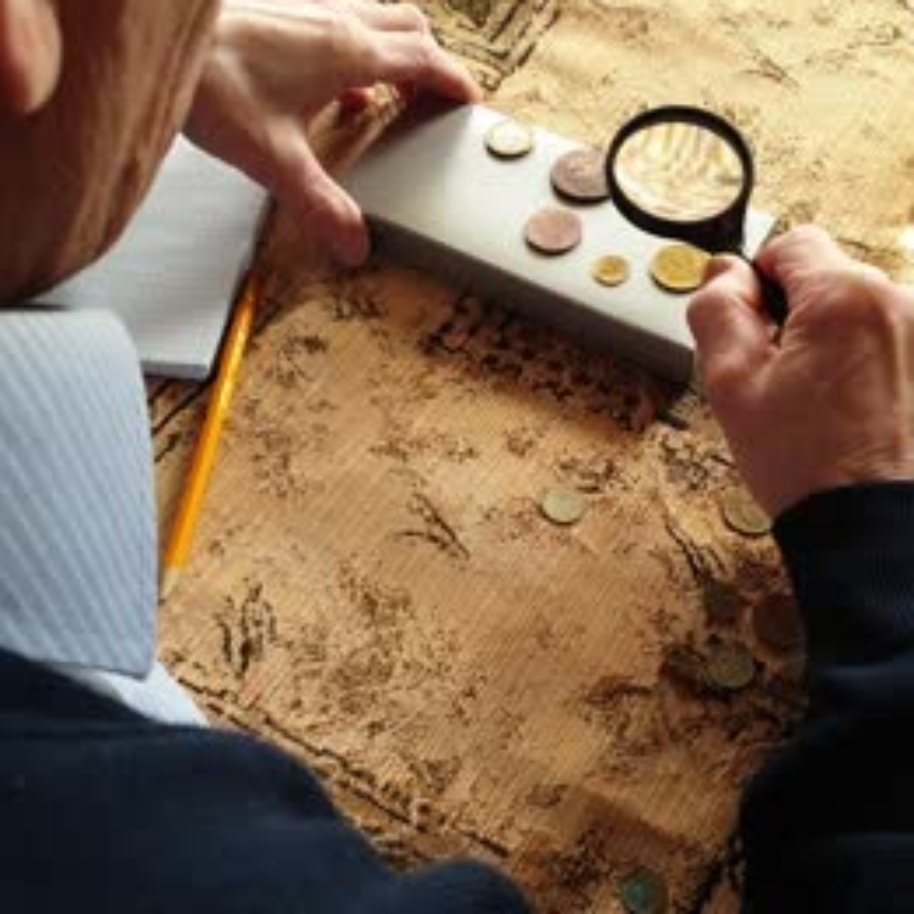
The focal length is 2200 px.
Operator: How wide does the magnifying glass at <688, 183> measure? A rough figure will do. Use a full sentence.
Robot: The physical width of the magnifying glass at <688, 183> comes out to 6 centimetres.
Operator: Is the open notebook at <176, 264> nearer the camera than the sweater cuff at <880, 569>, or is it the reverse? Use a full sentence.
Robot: Between the open notebook at <176, 264> and the sweater cuff at <880, 569>, the one closer to the camera is the sweater cuff.
